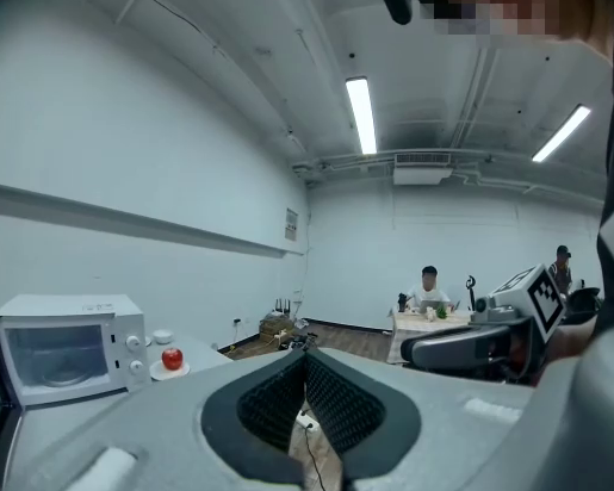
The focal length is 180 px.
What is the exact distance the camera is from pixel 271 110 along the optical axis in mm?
2004

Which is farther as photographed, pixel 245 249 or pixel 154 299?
pixel 245 249

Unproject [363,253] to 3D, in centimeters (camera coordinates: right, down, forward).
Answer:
(109.3, 14.3, 342.8)

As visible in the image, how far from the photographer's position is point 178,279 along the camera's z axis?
4.925ft

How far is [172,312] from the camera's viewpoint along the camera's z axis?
1.408 m

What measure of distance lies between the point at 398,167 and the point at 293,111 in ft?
5.950

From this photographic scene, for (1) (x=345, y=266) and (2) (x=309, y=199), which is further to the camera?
(2) (x=309, y=199)

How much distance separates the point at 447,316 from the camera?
1.444 meters

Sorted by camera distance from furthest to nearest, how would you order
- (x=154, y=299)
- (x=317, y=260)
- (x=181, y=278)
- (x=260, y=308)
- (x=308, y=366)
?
1. (x=317, y=260)
2. (x=260, y=308)
3. (x=181, y=278)
4. (x=154, y=299)
5. (x=308, y=366)

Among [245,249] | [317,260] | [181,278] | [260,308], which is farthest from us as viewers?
[317,260]

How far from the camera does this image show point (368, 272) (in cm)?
334.1

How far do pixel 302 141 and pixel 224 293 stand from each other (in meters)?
2.495

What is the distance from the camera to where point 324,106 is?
2.175 meters

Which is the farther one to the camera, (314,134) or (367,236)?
(367,236)

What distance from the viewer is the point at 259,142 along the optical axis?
239.5cm

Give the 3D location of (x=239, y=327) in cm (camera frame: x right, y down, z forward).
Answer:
(-93.0, 110.4, 221.9)

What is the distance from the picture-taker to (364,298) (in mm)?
3310

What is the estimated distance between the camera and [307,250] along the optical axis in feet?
12.649

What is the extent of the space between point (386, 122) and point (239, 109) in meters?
2.077

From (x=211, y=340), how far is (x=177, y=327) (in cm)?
50.3

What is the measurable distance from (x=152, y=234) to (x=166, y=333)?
1025mm

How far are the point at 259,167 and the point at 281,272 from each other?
5.816 feet

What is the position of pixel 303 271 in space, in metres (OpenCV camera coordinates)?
(-0.077, 0.539, 3.762)
